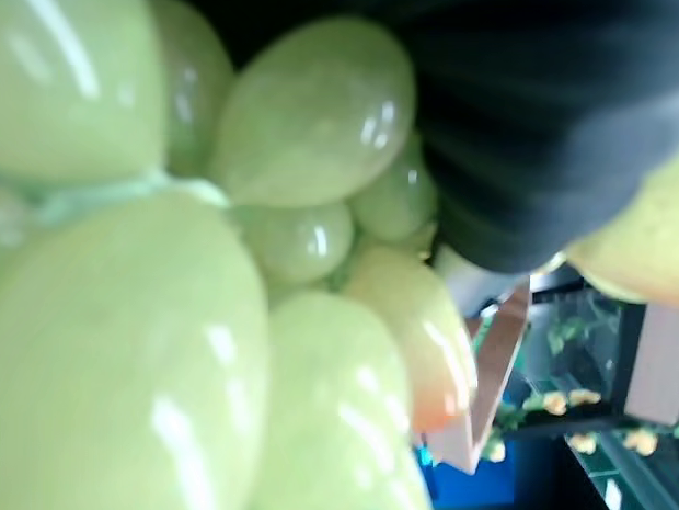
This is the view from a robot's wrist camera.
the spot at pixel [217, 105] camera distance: 64 mm.
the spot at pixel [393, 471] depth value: 65 mm.
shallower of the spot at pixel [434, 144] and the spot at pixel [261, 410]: The spot at pixel [261, 410].
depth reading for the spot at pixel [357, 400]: 61 mm.
